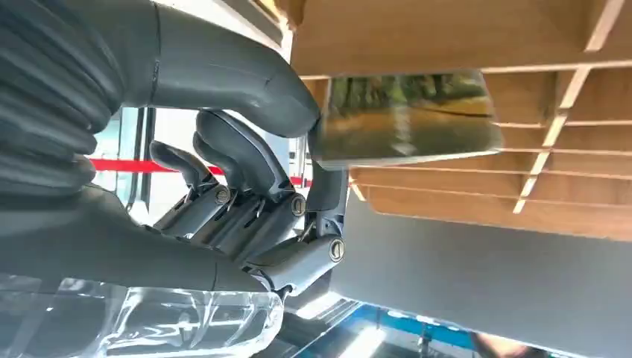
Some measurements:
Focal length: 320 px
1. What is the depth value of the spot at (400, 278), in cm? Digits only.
32.3
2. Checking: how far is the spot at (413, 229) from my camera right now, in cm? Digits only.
33.8
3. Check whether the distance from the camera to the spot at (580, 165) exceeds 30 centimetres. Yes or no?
no
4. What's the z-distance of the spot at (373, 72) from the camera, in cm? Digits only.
12.0
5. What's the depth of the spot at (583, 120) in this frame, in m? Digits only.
0.120
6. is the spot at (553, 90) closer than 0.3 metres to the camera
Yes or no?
yes
